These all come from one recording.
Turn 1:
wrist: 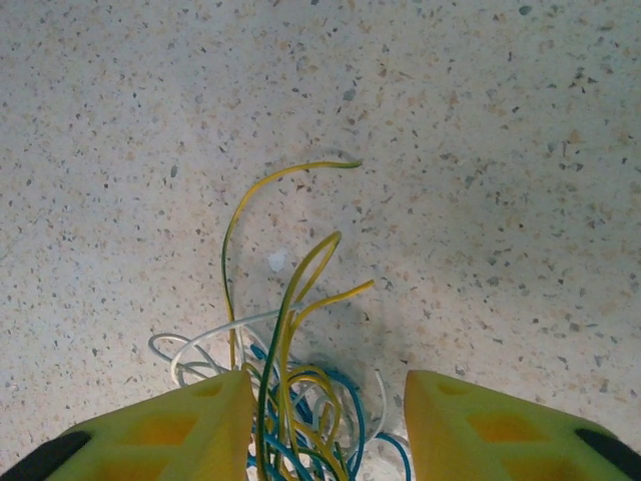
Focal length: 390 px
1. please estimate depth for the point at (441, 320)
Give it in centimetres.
Roughly 14.3 cm
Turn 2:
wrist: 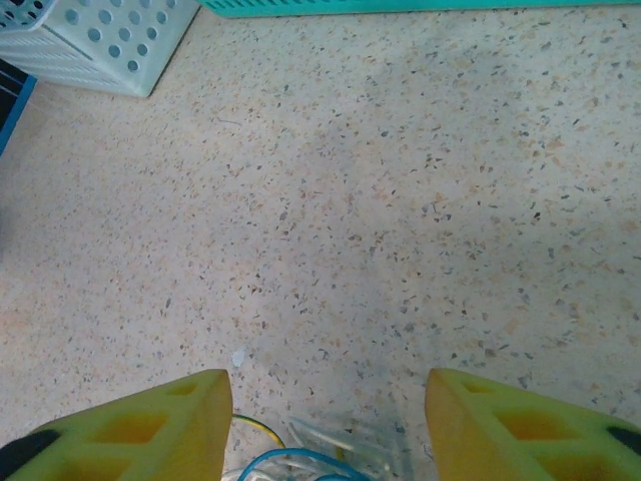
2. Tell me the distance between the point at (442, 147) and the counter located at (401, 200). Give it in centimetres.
Roughly 2.8 cm
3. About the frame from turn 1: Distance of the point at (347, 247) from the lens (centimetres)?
Roughly 15.2 cm
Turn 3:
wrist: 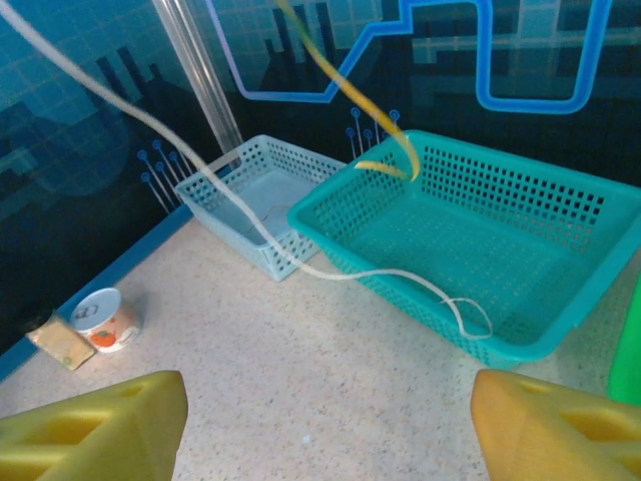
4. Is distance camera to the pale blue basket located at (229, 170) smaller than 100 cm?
Yes
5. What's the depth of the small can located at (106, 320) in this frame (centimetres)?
Roughly 53.2 cm
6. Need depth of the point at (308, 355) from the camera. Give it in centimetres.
Roughly 48.7 cm
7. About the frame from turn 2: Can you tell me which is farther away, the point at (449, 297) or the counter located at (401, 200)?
The counter located at (401, 200)
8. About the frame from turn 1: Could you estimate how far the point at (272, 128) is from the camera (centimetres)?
Roughly 15.9 cm
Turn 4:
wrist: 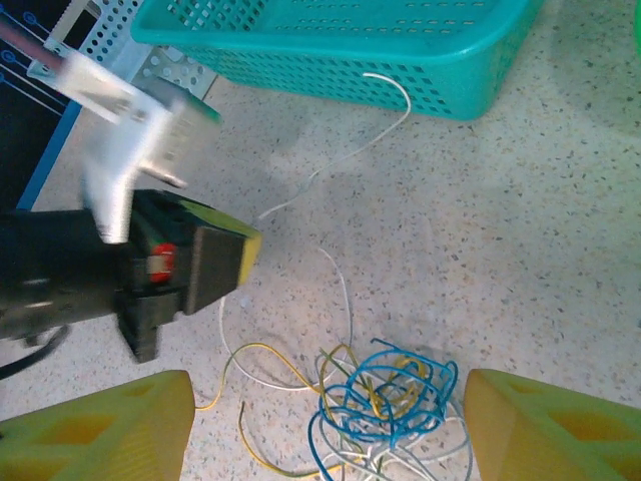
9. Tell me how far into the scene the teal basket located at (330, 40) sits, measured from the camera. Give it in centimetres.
Roughly 21.6 cm
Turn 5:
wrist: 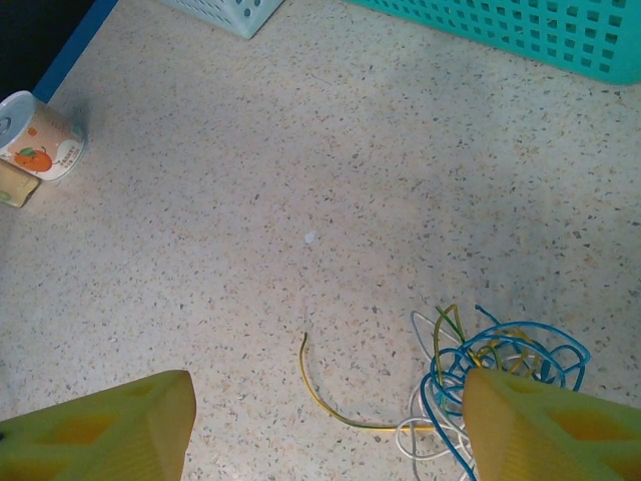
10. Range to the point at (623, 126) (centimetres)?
Roughly 23.0 cm
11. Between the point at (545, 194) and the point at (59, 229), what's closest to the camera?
The point at (545, 194)
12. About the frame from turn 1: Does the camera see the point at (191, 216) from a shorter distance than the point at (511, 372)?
No
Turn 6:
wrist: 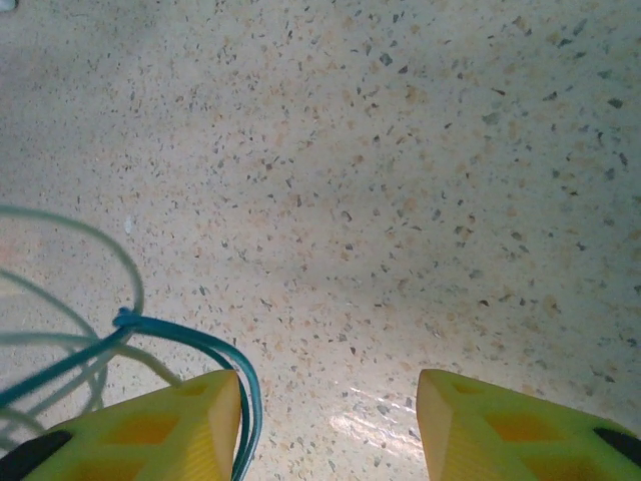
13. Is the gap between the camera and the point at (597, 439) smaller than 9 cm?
Yes
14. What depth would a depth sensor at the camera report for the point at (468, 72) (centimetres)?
Roughly 11.0 cm
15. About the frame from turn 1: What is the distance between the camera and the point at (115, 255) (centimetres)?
Roughly 19.1 cm
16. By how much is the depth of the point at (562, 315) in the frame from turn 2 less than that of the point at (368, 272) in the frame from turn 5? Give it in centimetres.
13.6 cm
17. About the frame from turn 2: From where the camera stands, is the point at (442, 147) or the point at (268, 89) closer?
The point at (442, 147)
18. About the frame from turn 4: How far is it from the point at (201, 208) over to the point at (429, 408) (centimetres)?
Roughly 17.6 cm
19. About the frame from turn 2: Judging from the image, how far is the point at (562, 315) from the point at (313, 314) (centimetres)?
Roughly 9.3 cm
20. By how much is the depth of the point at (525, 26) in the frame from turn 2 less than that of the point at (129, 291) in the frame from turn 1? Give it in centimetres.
2.8 cm
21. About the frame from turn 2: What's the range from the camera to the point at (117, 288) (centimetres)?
Roughly 25.0 cm
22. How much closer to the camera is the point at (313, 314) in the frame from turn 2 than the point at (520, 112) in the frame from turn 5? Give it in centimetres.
8.8 cm
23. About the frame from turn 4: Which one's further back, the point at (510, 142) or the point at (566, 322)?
The point at (510, 142)
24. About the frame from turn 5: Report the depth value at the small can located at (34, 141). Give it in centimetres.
Roughly 39.1 cm
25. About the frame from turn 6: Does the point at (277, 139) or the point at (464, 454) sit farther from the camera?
The point at (277, 139)
